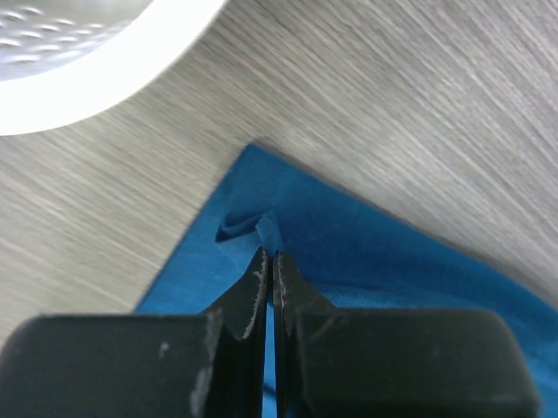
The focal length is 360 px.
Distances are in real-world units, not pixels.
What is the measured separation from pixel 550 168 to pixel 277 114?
0.481ft

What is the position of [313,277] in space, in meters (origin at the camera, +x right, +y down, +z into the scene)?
(0.021, 0.042, 0.214)

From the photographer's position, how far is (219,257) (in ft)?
0.67

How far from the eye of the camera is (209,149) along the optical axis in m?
0.17

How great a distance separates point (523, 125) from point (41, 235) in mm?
259

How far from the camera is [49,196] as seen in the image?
0.18 meters

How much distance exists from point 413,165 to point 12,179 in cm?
20.4

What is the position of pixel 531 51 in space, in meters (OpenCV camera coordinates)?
(0.115, -0.071, 0.159)

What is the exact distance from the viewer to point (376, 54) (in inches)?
6.21

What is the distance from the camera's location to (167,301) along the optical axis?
214 millimetres

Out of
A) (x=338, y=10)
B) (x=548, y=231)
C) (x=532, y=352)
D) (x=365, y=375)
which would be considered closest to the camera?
(x=365, y=375)

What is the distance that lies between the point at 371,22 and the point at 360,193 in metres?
0.08

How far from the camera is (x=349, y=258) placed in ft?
0.68

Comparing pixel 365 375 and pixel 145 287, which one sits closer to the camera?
pixel 365 375

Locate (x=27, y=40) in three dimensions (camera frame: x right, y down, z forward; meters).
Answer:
(-0.081, -0.054, 0.113)

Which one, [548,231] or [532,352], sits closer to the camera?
[548,231]

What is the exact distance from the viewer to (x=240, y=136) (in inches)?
6.79

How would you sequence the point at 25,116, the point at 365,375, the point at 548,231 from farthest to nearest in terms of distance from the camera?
the point at 548,231
the point at 25,116
the point at 365,375

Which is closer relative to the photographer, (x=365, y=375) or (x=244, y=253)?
(x=365, y=375)

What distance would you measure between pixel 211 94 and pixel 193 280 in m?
0.11

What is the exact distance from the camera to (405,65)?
0.16 metres

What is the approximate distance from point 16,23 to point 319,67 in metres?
0.12

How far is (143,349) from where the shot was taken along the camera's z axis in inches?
1.25
